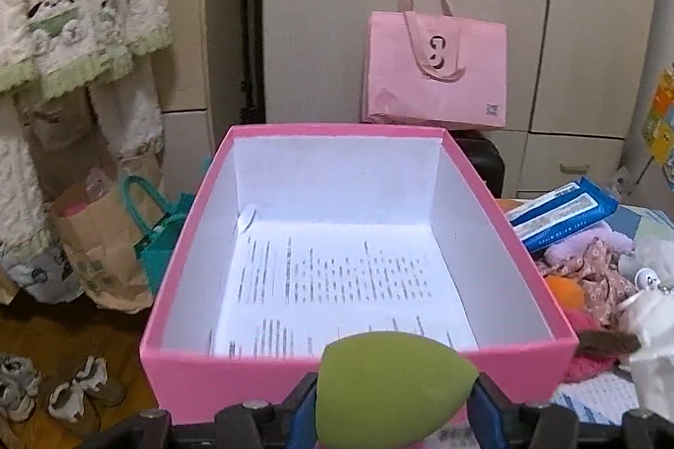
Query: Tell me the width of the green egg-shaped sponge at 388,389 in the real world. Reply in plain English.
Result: It measures about 47 millimetres.
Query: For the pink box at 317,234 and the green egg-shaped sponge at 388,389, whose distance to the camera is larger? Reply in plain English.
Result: My answer is the pink box.
